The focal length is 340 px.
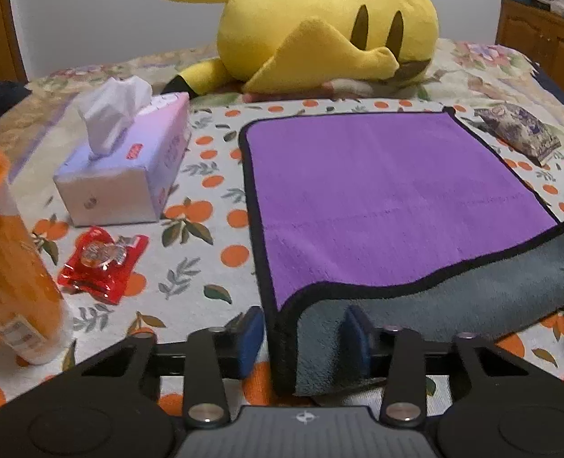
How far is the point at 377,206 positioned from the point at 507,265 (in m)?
0.12

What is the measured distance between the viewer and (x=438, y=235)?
245 millimetres

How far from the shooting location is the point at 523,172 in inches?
12.76

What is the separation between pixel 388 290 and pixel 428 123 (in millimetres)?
296

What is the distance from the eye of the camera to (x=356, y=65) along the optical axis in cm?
44.5

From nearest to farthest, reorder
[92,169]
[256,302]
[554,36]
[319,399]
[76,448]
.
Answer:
1. [76,448]
2. [319,399]
3. [256,302]
4. [92,169]
5. [554,36]

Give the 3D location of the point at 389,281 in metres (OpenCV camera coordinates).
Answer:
(0.071, 0.035, 0.214)

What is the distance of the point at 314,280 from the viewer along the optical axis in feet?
0.71

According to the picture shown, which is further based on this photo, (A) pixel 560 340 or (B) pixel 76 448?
(A) pixel 560 340

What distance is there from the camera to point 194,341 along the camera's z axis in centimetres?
9.2

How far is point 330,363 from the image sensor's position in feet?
0.49

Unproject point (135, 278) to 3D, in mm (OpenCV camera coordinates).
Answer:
(-107, 35, 226)

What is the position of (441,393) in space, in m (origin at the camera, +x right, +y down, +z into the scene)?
(0.088, 0.093, 0.156)

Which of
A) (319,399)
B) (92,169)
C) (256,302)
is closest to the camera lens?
(319,399)

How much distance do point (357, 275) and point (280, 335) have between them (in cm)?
8.5

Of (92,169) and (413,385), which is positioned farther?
(92,169)

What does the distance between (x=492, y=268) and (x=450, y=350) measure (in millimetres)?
156

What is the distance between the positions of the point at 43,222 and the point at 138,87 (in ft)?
0.54

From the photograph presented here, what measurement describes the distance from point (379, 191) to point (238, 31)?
1.163ft

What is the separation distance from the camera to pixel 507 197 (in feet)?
0.92

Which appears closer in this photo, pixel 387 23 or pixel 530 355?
pixel 530 355

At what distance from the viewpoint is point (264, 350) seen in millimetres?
183

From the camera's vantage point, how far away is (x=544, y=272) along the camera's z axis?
0.19m
